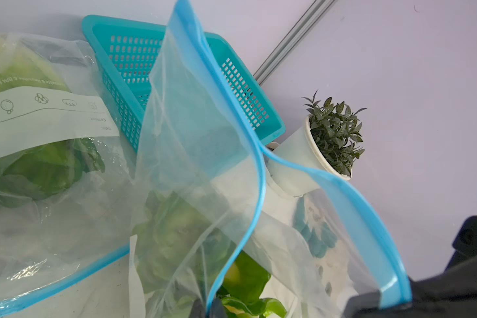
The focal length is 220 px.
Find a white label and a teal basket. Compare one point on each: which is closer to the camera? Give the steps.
White label: at (16, 120), depth ≈ 19.9 cm
Teal basket: at (125, 42), depth ≈ 36.4 cm
Compare the depths: 19.9 < 36.4
Closer: white label
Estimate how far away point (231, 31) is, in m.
0.510
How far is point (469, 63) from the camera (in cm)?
42.4
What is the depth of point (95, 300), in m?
0.254
